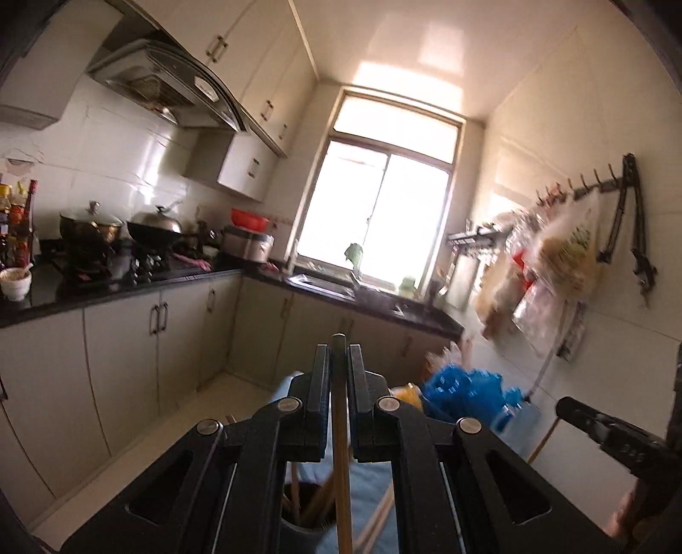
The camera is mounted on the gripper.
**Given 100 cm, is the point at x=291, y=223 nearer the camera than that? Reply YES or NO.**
NO

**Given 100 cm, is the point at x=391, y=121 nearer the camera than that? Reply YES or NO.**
NO

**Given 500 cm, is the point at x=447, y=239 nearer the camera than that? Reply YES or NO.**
YES

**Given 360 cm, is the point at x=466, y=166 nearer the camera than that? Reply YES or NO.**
YES

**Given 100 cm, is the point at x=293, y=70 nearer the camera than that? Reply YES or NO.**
NO

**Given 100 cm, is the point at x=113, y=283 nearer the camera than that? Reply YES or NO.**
YES

